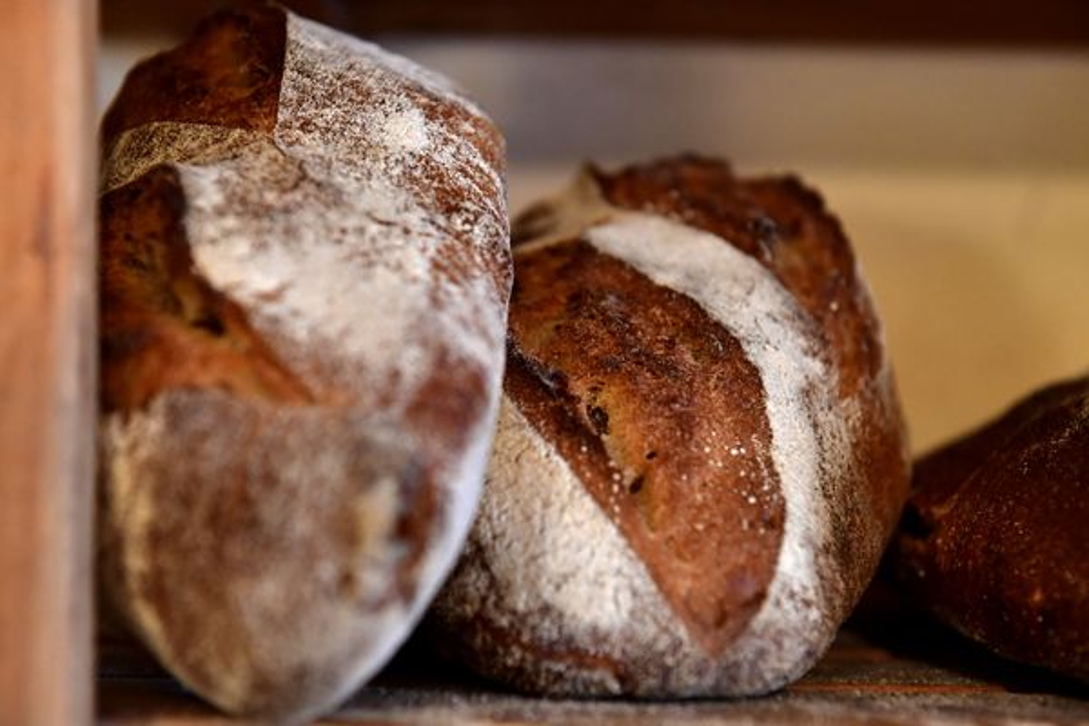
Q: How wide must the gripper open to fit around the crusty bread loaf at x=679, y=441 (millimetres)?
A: 140
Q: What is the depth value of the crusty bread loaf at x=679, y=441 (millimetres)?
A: 651
